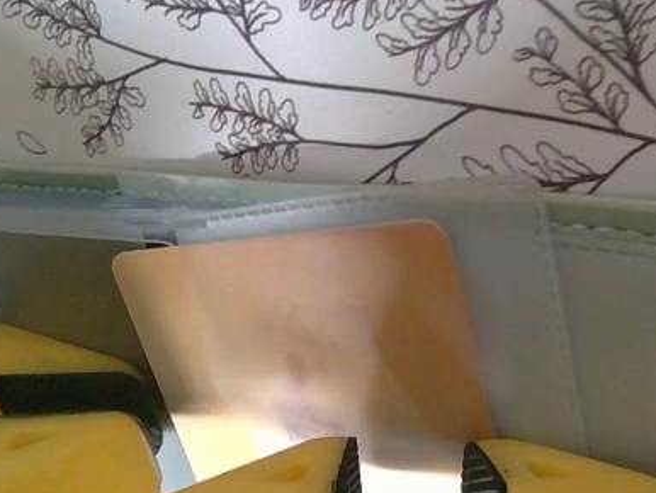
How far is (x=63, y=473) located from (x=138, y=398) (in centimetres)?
2.4

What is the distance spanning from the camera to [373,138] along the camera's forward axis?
0.281 ft

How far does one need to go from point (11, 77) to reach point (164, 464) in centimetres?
7.3

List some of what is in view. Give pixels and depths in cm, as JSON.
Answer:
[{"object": "pale orange credit card", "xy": [308, 332], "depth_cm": 9.4}]

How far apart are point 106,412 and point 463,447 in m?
0.05

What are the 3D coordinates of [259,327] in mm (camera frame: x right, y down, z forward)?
(-10, 11, 98)

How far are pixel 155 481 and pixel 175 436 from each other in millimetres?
18

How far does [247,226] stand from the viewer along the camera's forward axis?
0.09 metres

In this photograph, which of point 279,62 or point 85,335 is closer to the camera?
point 279,62

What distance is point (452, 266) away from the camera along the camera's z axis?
0.08 m

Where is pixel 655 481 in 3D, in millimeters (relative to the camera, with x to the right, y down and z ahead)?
(36, 26, 70)

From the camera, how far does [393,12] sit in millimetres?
77

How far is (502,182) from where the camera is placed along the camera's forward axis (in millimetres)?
78

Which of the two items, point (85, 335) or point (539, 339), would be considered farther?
point (85, 335)

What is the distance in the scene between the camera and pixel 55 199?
4.78 inches

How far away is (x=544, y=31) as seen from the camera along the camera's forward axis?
0.07m

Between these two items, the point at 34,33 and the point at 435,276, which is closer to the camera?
the point at 435,276

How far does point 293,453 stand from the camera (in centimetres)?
8.6
